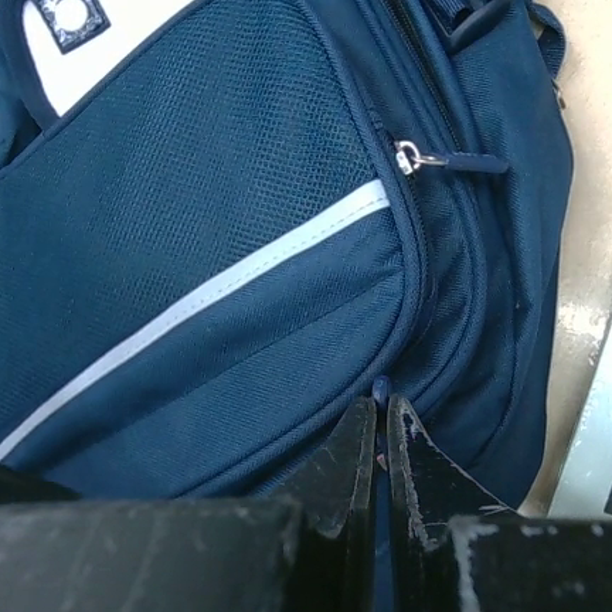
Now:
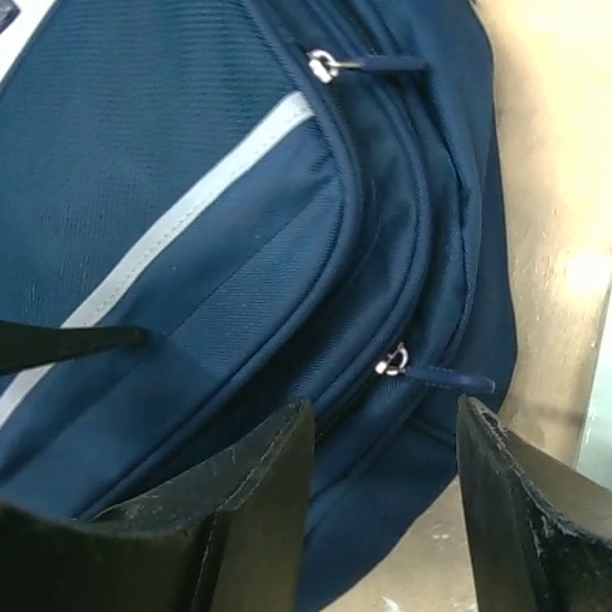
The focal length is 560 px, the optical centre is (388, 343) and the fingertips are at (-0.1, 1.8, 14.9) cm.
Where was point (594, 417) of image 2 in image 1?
[585, 427]
